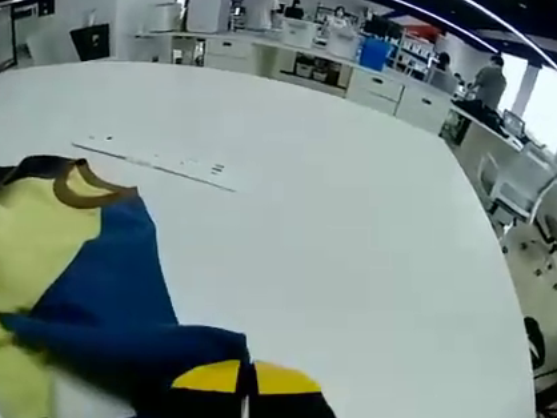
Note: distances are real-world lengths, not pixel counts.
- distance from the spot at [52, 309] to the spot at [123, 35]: 286.9 centimeters
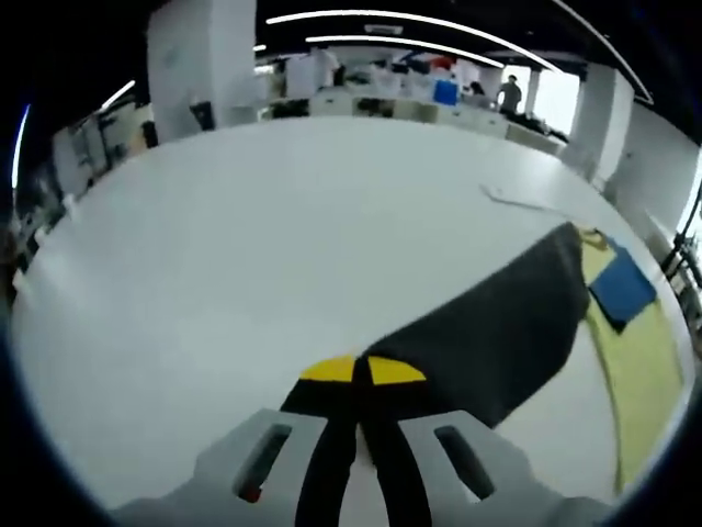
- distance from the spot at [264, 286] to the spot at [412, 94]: 236.5 centimeters
